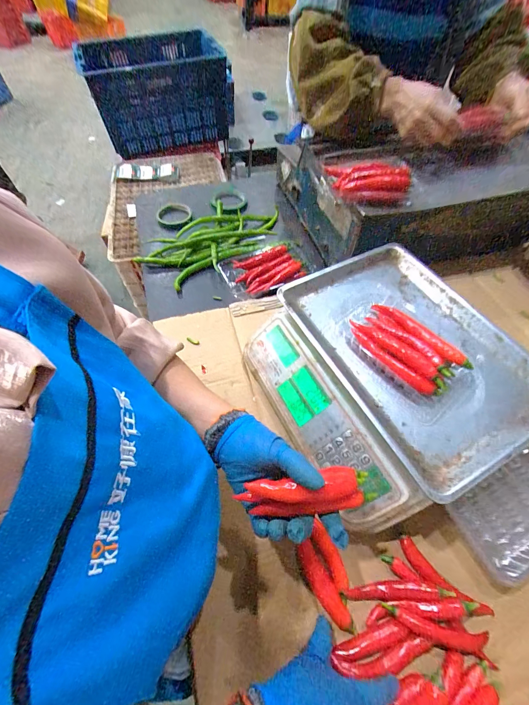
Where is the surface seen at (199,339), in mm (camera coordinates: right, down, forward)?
(-119, -25, 541)

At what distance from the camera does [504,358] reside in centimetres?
40.5

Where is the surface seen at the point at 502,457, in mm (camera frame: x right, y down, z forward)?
(261, 115, 325)

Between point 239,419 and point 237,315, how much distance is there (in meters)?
0.284

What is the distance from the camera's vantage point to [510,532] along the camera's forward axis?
38.3 cm

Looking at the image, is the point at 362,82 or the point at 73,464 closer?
the point at 73,464

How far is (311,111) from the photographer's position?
2.242ft

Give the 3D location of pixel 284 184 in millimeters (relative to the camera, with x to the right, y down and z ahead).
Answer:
(51, -425, 747)

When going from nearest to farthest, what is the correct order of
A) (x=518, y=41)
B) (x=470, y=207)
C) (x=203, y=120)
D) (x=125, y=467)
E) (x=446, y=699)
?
(x=125, y=467) → (x=446, y=699) → (x=470, y=207) → (x=518, y=41) → (x=203, y=120)

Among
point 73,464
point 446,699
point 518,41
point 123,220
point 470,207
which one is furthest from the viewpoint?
point 123,220

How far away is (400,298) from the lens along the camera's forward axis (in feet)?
1.521

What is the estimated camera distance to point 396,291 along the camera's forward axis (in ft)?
1.537

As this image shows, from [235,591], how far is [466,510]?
12.37 inches

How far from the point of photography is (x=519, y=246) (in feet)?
2.066

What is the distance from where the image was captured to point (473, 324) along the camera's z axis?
1.413 feet

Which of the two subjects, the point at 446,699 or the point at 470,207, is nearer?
the point at 446,699

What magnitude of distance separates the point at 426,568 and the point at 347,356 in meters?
0.273

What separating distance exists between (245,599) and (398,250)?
548mm

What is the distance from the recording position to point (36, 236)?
199 millimetres

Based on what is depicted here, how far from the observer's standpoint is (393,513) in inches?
13.55

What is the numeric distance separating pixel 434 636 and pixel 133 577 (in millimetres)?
334

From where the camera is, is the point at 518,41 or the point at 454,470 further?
the point at 518,41

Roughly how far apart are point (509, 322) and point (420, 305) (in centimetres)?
27.0
